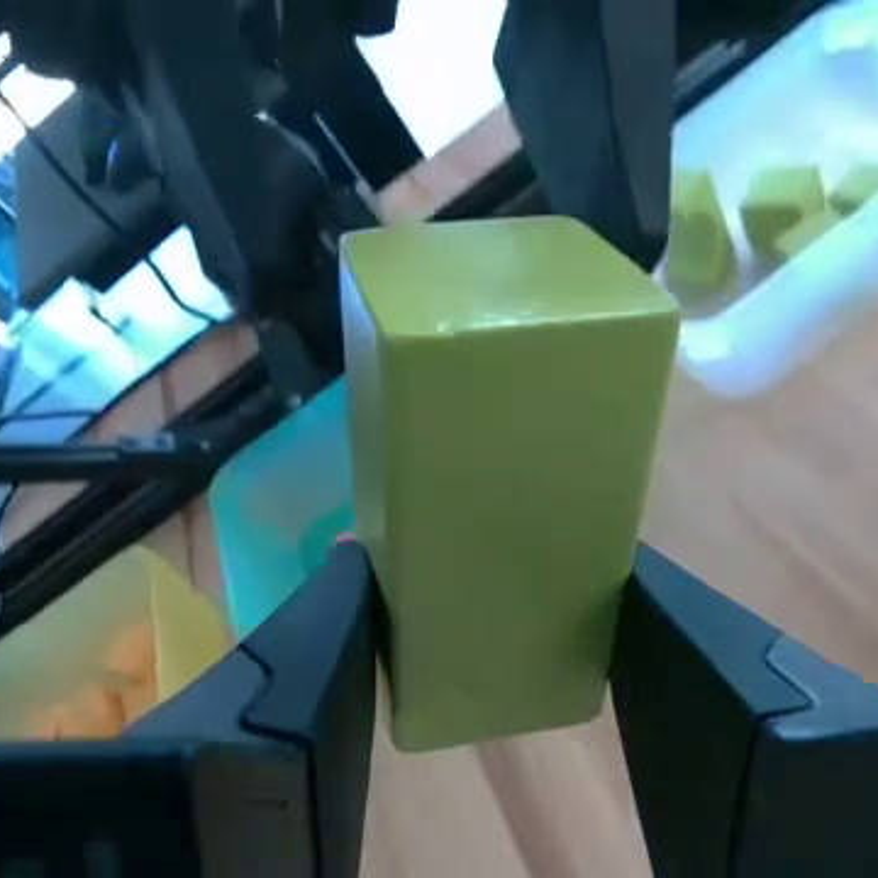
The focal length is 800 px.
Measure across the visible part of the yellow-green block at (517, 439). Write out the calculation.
Physical span ≈ 6.3 cm
Edges: (505, 219), (534, 731)
Span in the image = √((534 − 505)² + (731 − 219)²) = 513 px
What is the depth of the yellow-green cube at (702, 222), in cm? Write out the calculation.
Physical span ≈ 6.2 cm
Edges: (697, 291), (707, 174)
Span in the image = √((707 − 697)² + (291 − 174)²) = 117 px
Distance from the camera = focal length × physical span / span in the image = 800 × 6.2 / 117 = 42.4 cm
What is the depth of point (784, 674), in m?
0.068
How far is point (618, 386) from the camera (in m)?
0.078
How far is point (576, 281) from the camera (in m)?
0.080
